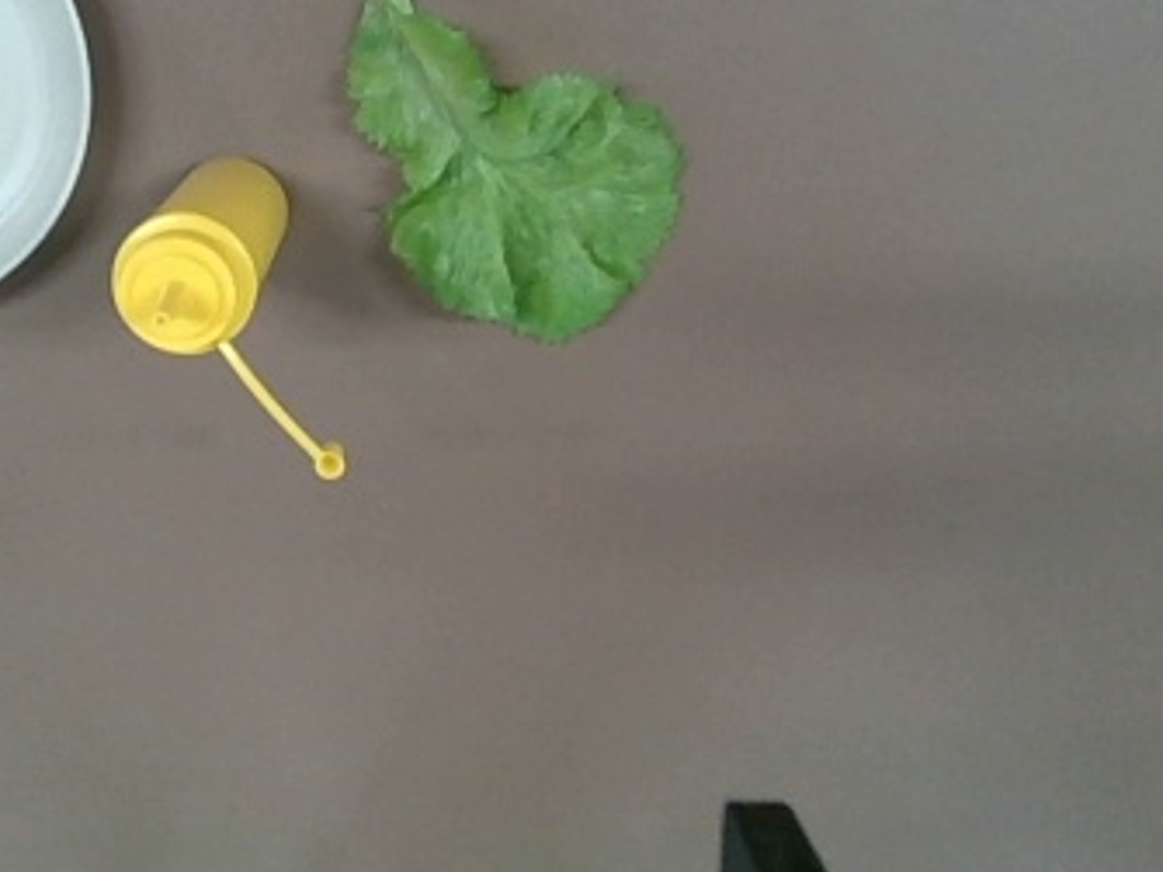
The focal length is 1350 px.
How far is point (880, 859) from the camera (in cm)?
67.2
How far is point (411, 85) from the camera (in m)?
0.549
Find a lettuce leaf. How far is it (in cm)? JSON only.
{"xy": [539, 206], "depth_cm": 56.4}
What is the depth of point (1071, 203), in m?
0.577
